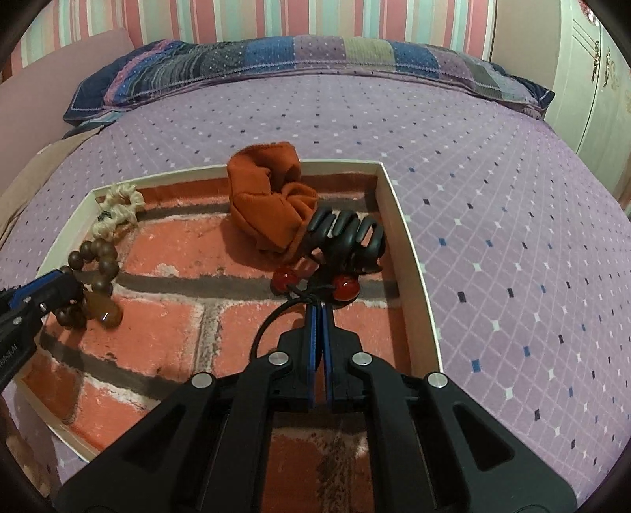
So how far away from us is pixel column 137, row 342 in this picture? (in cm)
12.4 centimeters
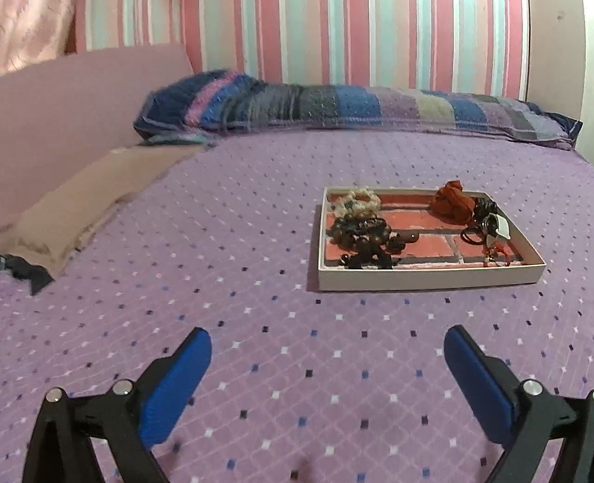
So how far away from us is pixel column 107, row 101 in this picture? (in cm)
92.1 centimeters
